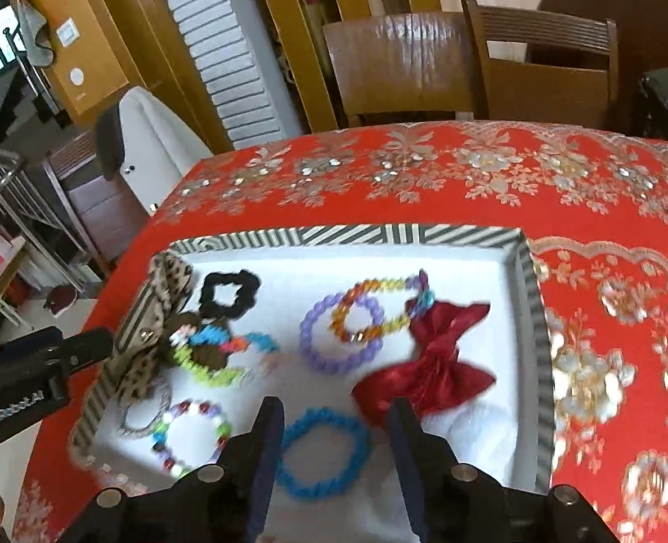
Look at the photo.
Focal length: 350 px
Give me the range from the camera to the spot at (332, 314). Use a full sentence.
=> The estimated depth of the spot at (332, 314) from the camera is 0.264 m.
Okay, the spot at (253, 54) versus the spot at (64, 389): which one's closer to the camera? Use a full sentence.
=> Of the two, the spot at (253, 54) and the spot at (64, 389), the one nearest the camera is the spot at (64, 389).
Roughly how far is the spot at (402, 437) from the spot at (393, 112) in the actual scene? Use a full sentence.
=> Measured point to point, the spot at (402, 437) and the spot at (393, 112) are 0.917 m apart.
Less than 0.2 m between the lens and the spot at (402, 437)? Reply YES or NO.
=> YES.
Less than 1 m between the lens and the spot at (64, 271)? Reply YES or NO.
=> NO.
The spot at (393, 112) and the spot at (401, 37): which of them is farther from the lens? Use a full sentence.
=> Out of the spot at (393, 112) and the spot at (401, 37), the one further from the camera is the spot at (393, 112).
